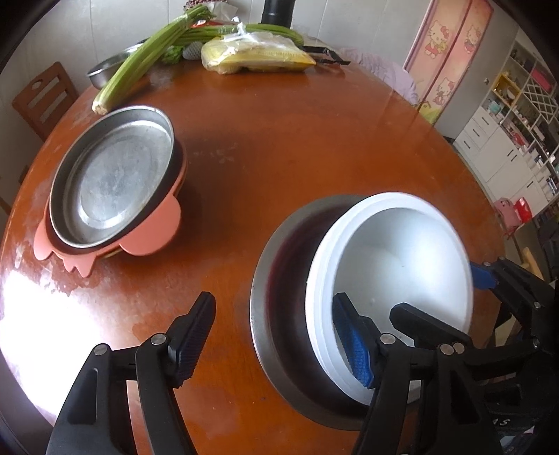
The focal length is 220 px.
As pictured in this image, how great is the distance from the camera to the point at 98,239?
0.13 m

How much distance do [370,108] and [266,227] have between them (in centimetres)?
32.5

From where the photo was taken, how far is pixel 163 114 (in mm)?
144

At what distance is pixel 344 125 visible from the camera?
0.26 m

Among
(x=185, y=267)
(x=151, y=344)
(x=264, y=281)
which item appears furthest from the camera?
(x=185, y=267)

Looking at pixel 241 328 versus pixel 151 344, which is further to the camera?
pixel 241 328

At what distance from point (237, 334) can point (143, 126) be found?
0.20 m

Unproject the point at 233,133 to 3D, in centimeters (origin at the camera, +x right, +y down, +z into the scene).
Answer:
(-4.8, -12.0, 22.1)

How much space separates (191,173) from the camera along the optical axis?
187mm

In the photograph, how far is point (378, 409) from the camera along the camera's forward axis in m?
0.04

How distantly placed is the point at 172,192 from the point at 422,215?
159 millimetres

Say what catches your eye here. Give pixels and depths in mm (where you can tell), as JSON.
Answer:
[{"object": "steel bowl", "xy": [280, 314]}, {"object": "white bowl", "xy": [394, 266], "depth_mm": 132}]

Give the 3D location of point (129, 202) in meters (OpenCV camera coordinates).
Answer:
(-0.118, -0.030, 0.144)

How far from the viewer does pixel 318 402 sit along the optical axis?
0.08 metres

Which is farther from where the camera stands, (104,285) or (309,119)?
(309,119)

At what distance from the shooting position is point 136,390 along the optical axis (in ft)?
0.32

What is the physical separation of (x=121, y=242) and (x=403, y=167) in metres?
0.32

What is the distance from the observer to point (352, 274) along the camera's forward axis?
0.425 feet
